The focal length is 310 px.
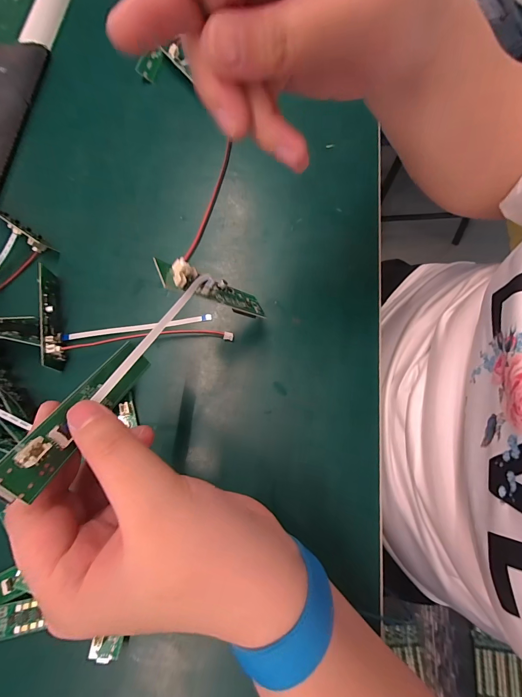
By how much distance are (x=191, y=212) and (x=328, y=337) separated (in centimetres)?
16.0

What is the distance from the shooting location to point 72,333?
0.796 feet

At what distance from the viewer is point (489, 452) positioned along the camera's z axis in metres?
0.166

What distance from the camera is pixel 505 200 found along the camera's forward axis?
0.240m

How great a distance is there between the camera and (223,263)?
0.858 feet

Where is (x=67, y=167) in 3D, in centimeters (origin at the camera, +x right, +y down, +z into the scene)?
(-18.2, -17.0, 29.2)

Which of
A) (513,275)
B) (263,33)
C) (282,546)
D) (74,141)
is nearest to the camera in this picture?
(263,33)

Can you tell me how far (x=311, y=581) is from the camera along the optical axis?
0.139 meters

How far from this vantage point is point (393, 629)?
48.0 centimetres

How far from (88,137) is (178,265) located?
24.6cm

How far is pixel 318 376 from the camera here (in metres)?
0.236

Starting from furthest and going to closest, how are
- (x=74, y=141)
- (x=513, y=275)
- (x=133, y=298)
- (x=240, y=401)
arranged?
1. (x=74, y=141)
2. (x=133, y=298)
3. (x=240, y=401)
4. (x=513, y=275)

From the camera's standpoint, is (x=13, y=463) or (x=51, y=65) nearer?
(x=13, y=463)

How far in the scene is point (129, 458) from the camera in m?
0.114

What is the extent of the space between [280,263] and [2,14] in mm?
451

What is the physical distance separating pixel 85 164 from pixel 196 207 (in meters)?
0.126

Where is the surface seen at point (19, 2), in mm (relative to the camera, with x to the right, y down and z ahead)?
(-281, -403, 361)

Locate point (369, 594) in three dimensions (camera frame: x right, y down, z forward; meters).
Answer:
(0.069, 0.156, 0.197)

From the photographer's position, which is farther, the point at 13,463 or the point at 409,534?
the point at 409,534

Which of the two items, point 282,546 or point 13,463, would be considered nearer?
point 13,463

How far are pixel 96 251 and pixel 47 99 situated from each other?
189 mm

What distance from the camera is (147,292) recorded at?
256 mm

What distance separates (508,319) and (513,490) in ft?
0.279
